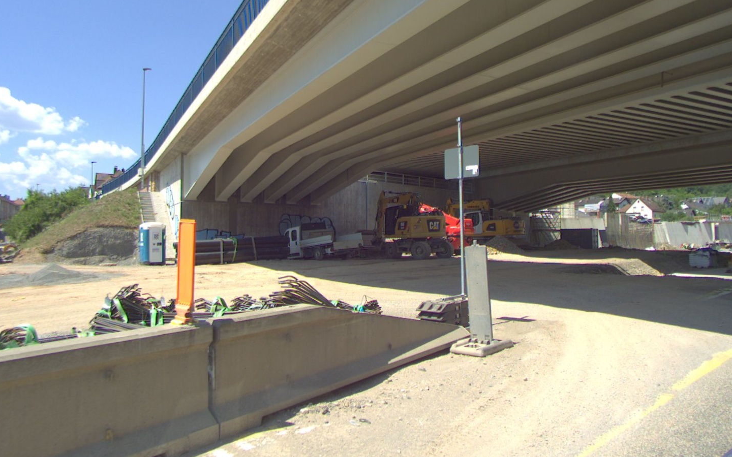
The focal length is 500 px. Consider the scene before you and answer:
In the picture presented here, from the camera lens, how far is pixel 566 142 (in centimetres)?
3522

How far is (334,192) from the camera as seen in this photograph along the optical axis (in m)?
35.4

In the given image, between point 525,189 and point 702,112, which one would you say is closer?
point 702,112

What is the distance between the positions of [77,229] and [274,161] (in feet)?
43.5

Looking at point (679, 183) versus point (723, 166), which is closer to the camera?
point (723, 166)

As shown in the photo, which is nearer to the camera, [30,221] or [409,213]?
[409,213]

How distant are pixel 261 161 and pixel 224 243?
631 cm

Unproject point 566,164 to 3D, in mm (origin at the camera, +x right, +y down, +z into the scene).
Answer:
(16699, -5165, 43992)

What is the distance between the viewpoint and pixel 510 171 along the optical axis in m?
48.7

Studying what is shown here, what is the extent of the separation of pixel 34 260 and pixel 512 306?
28.4 m

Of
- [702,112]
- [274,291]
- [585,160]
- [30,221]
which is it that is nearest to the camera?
[274,291]

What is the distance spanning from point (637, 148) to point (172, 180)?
32.3 metres

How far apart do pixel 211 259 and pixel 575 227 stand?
3941 centimetres

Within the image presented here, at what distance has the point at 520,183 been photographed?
4851 centimetres

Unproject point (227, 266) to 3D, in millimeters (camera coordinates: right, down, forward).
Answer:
(-6413, 1702, 22891)

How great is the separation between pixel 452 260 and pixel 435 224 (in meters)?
3.18

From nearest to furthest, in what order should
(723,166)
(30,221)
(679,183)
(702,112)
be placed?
1. (702,112)
2. (723,166)
3. (679,183)
4. (30,221)

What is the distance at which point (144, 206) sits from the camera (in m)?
33.9

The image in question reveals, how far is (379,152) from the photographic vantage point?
25940mm

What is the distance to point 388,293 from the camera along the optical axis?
1282 cm

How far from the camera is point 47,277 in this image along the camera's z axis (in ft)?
56.8

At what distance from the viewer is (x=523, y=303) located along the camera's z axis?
9.93 meters

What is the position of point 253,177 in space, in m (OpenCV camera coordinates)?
(-7.27, -3.15, 31.93)
